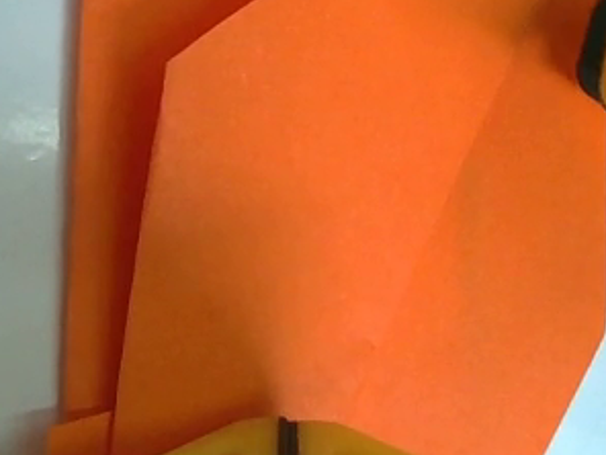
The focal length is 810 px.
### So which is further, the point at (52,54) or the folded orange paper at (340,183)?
the folded orange paper at (340,183)

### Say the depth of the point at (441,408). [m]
0.119 metres

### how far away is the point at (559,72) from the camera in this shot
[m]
0.128 metres

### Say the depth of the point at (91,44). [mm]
78 millimetres

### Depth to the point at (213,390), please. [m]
0.090 metres

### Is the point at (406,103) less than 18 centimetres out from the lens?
yes

